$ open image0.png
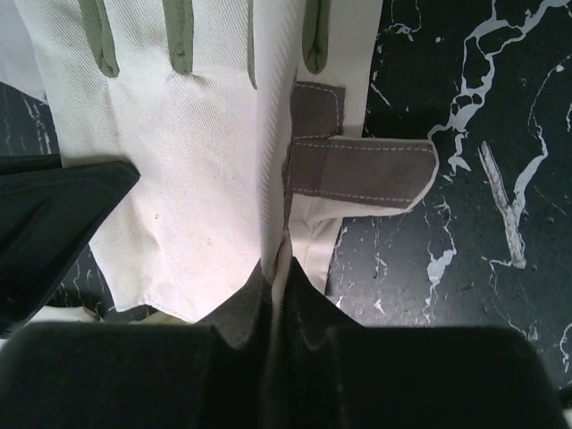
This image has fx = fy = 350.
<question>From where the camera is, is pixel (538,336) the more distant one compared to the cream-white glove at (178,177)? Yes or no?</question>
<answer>yes</answer>
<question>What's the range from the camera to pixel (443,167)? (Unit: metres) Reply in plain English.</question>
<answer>It's roughly 0.212 m from the lens.</answer>
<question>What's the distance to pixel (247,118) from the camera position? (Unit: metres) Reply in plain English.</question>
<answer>0.120 m.</answer>
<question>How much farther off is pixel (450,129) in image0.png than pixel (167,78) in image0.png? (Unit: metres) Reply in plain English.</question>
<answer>Something like 0.082 m.</answer>
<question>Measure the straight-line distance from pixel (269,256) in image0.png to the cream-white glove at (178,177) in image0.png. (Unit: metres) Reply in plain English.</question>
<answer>0.058 m or so.</answer>
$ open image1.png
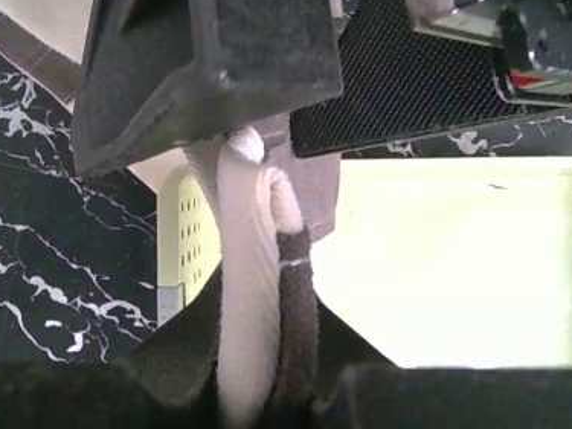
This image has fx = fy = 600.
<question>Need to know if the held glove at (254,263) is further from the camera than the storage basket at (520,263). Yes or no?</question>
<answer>no</answer>
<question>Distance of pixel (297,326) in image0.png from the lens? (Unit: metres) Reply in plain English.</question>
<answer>Roughly 0.077 m.</answer>
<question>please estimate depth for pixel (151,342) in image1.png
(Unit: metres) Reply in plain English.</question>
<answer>Approximately 0.089 m.</answer>
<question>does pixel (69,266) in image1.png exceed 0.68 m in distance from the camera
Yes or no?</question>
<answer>no</answer>
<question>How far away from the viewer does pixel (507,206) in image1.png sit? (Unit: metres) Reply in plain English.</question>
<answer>Looks like 0.394 m.</answer>
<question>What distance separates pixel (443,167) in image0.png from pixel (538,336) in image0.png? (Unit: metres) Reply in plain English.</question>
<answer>roughly 0.125 m</answer>
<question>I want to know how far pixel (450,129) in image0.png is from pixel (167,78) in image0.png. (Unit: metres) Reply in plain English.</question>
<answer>They're about 0.160 m apart.</answer>
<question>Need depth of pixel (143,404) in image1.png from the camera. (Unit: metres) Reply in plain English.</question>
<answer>The depth is 0.041 m.</answer>
